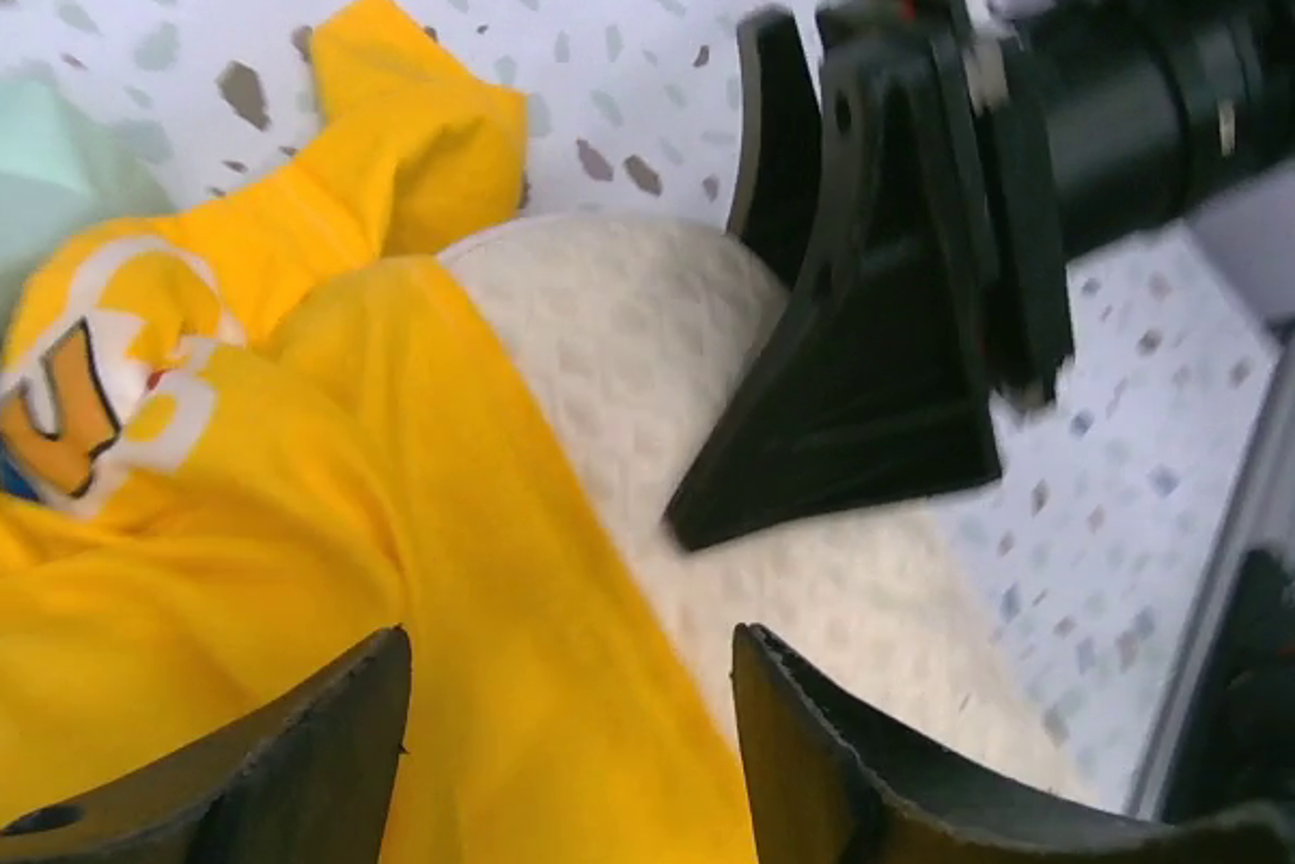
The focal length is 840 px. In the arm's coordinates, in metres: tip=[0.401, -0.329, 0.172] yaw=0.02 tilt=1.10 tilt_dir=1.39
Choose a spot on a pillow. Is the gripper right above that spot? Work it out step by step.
Pillow: pixel (647, 386)
Spot straight below the gripper: (492, 652)
Gap right in the picture ≈ 0.033 m
Gap up in the picture ≈ 0.065 m
Picture right, in the arm's axes = (cos(yaw), sin(yaw)) = (cos(0.02), sin(0.02)) = (1.000, 0.020)
Picture up, in the arm's axes = (-sin(yaw), cos(yaw)) = (-0.020, 1.000)
Move = gap right · picture right + gap up · picture up = 0.033 · (1.000, 0.020) + 0.065 · (-0.020, 1.000) = (0.032, 0.066) m
Goal = tip + move = (0.401, -0.329) + (0.032, 0.066) = (0.433, -0.263) m
Distance to move = √(0.032² + 0.066²) = 0.073 m
Lined up (within 0.02 m)? 0.073 ≥ 0.02, so no
